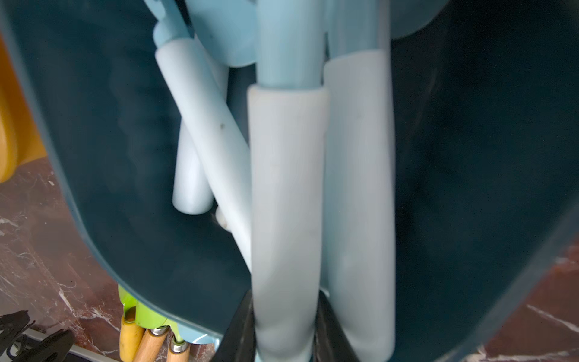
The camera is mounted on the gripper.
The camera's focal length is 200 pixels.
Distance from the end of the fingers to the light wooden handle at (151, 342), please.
About 224 mm from the light wooden handle at (151, 342).
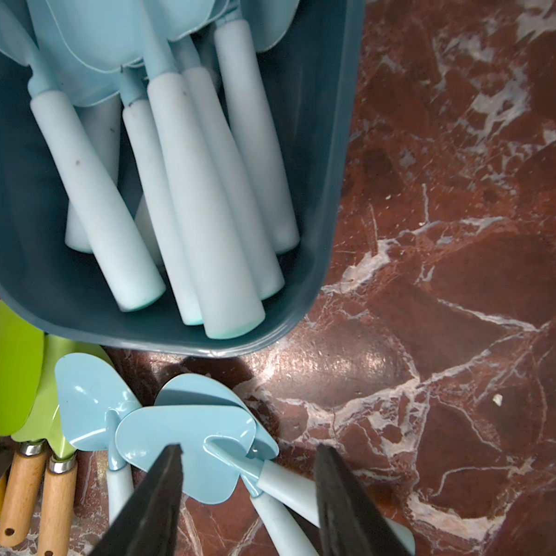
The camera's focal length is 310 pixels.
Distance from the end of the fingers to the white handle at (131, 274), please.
About 100 mm from the white handle at (131, 274).
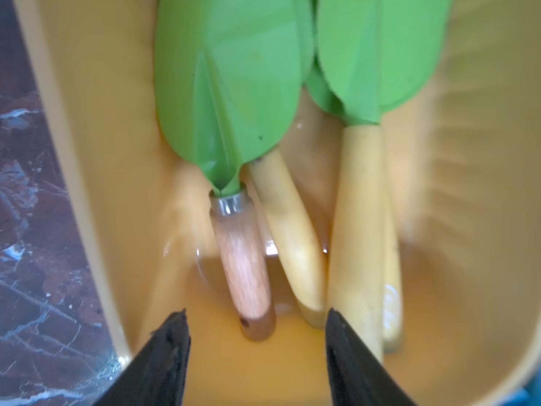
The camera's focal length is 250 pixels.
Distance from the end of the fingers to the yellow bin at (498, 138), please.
About 124 mm from the yellow bin at (498, 138).
